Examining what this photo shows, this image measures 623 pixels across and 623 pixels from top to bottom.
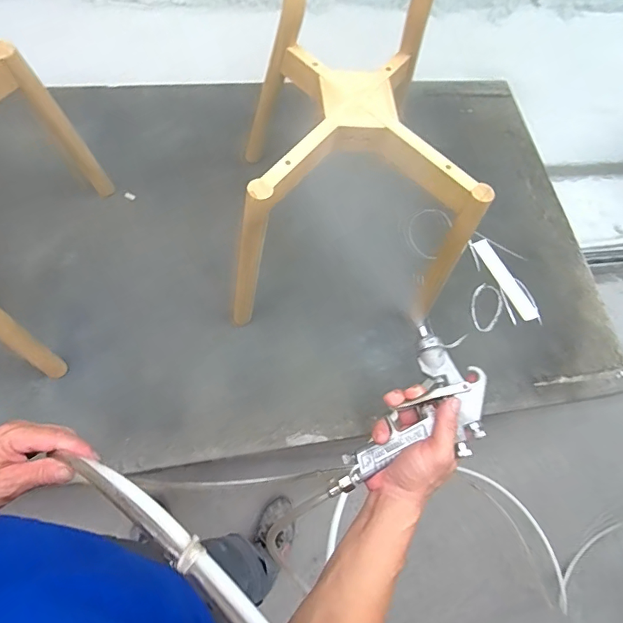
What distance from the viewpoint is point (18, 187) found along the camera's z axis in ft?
3.627

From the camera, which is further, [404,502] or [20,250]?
[20,250]

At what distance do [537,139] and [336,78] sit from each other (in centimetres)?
150.7

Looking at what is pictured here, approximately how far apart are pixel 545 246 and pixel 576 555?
859 mm

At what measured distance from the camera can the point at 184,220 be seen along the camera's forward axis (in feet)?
3.601

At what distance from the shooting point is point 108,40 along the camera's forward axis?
196.1 cm

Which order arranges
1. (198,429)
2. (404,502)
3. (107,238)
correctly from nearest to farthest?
(404,502) < (198,429) < (107,238)

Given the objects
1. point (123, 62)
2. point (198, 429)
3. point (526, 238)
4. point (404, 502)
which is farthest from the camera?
point (123, 62)

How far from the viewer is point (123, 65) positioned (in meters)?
2.019

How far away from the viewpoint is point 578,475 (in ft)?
4.591

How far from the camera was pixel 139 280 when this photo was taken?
102.5 cm

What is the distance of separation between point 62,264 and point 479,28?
81.88 inches

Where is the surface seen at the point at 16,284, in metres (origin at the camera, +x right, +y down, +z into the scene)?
(-0.638, -0.059, 0.983)

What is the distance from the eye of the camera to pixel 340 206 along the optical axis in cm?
98.1

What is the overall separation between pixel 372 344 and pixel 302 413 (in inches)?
8.56

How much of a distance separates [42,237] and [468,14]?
6.846 ft

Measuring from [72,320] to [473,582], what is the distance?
48.04 inches

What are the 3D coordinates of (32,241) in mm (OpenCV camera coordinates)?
(-645, -161, 1051)

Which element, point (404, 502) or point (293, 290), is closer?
point (404, 502)

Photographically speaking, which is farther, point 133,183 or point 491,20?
point 491,20

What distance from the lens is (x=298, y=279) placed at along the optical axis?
3.387ft

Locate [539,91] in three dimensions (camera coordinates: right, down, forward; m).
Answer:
(1.031, -0.996, 2.054)

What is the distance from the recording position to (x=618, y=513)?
4.378 feet
